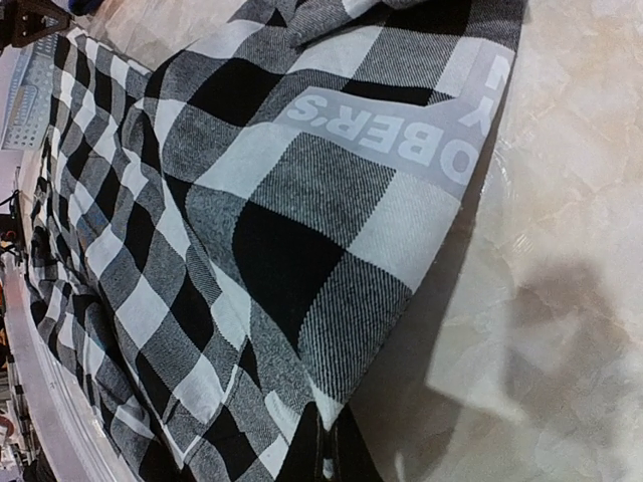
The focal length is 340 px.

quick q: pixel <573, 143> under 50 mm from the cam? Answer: Nope.
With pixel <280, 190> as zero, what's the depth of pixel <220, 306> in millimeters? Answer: About 56 mm further away.
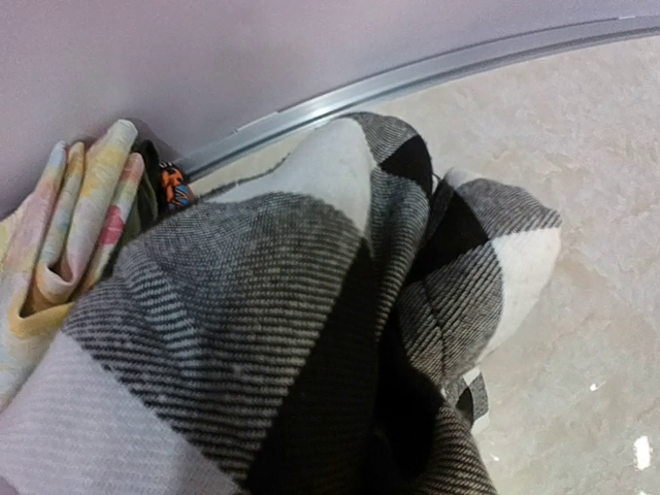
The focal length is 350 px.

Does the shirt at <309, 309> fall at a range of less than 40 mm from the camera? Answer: Nope.
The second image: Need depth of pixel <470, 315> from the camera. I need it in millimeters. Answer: Its depth is about 66 mm.
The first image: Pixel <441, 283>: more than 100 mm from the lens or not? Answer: Yep.
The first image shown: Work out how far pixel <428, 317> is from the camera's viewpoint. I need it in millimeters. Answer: The camera is 130 mm from pixel <428, 317>.
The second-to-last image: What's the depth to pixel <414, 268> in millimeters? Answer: Depth: 104 mm.
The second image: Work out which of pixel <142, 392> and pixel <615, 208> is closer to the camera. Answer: Should be pixel <142, 392>.
